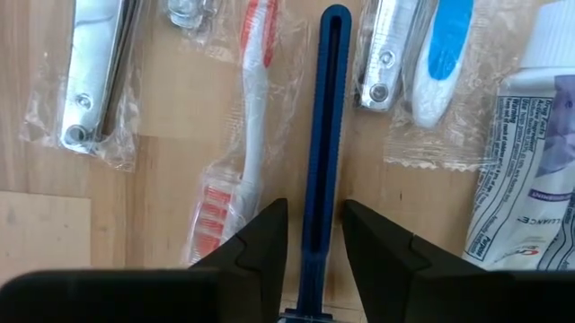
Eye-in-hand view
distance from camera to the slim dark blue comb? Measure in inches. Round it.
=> 4 inches
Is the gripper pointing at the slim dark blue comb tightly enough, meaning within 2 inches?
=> No
